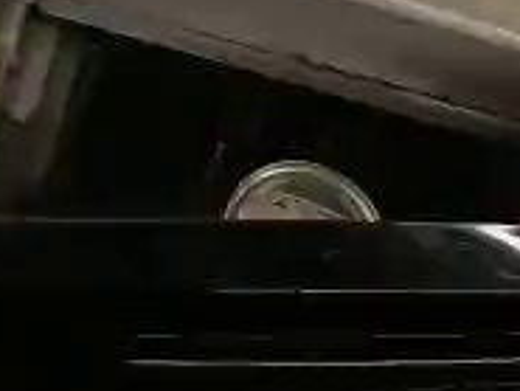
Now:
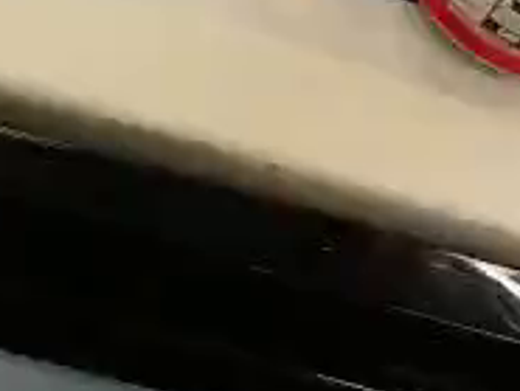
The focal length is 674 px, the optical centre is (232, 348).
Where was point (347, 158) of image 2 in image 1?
out of view
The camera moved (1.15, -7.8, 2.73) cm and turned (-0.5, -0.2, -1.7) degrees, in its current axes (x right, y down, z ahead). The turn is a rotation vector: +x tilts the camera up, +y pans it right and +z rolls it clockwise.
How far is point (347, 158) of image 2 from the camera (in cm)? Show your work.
Same point in image 1: out of view, so can't triangulate
Estimated depth ≈ 13.9 cm
